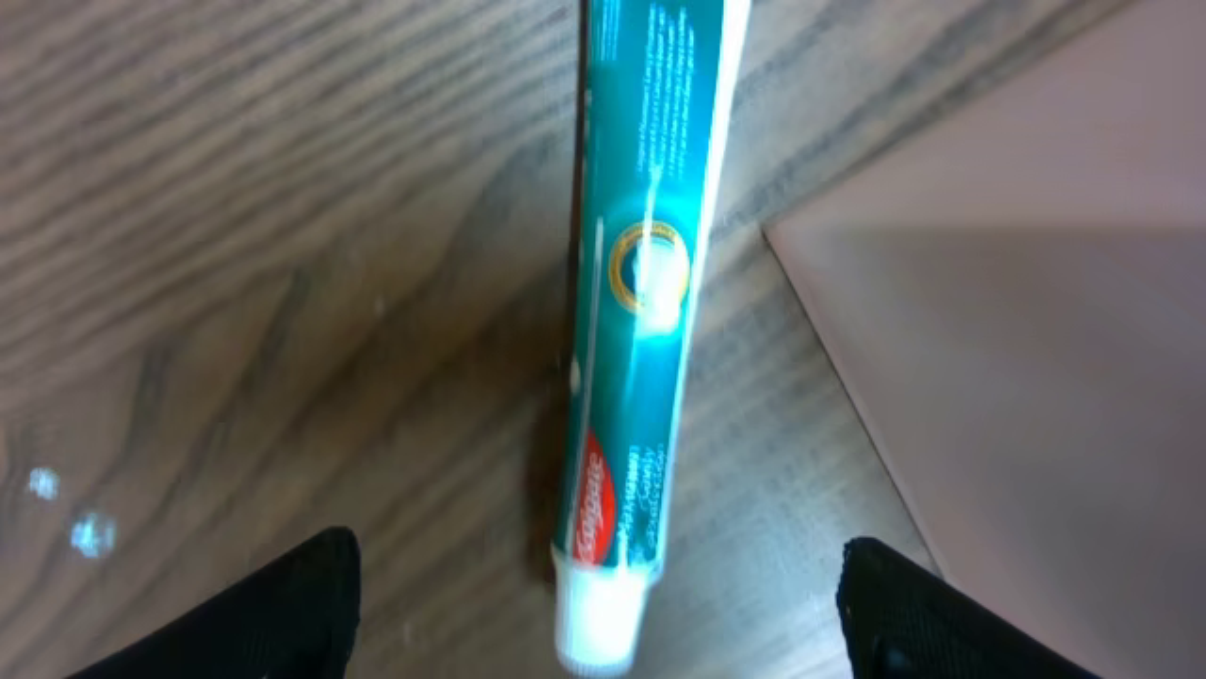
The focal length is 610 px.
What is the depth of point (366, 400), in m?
0.129
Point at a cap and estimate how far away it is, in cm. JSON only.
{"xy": [600, 595], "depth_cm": 11.8}
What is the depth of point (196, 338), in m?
0.124
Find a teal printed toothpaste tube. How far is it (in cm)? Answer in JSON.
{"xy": [664, 44], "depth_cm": 10.1}
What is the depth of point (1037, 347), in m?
0.133
